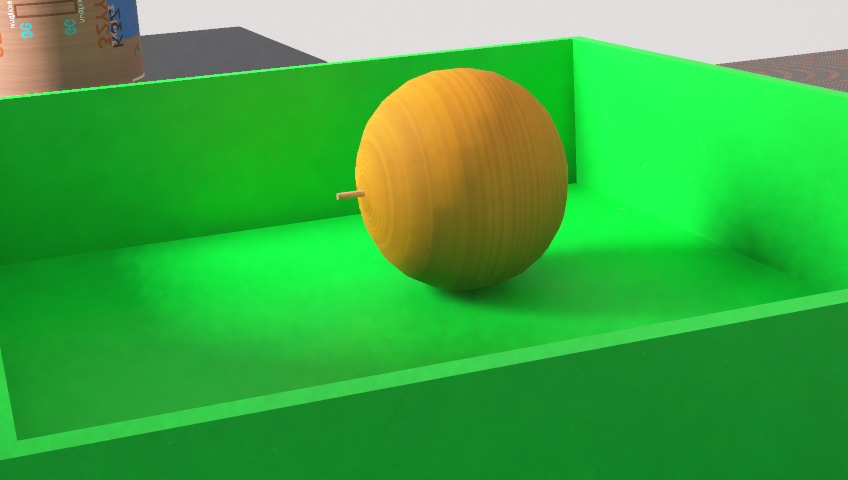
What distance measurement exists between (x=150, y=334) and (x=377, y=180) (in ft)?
0.325

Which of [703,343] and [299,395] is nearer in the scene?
[299,395]

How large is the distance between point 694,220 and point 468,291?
117 millimetres

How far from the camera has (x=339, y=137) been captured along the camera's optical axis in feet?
2.070

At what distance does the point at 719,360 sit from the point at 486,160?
22.8 cm

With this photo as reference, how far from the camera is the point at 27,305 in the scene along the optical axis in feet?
1.746

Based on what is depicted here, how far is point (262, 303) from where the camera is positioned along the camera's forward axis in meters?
0.517

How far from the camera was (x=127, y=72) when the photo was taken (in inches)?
26.60

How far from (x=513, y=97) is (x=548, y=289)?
0.249 ft

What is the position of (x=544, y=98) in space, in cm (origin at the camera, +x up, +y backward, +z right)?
(6.9, -66.2, 5.9)

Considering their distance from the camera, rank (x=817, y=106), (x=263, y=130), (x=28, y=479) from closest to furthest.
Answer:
(x=28, y=479) < (x=817, y=106) < (x=263, y=130)

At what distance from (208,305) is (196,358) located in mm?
59

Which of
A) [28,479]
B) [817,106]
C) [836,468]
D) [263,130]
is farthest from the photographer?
[263,130]

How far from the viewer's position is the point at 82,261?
59.0 cm

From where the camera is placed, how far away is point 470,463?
239mm

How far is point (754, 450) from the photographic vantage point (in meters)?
0.260

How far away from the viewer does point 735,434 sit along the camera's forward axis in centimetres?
25.8

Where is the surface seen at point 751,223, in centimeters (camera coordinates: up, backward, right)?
(0.6, -53.3, 12.9)

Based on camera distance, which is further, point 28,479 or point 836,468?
point 836,468

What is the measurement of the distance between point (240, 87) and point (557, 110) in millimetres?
158

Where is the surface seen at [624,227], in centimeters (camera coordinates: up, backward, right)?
(0.5, -59.3, 8.8)

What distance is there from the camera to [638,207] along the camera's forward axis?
621 millimetres
